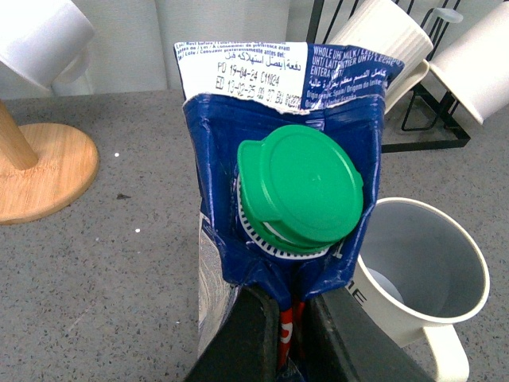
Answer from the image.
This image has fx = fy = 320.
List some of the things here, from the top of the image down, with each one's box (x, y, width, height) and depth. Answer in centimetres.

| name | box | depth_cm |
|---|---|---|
| white mug | [0, 0, 95, 89] | 22.9 |
| white mug | [329, 0, 104, 107] | 26.7 |
| wooden mug holder | [0, 100, 99, 124] | 31.1 |
| white mug | [347, 197, 143, 185] | 23.6 |

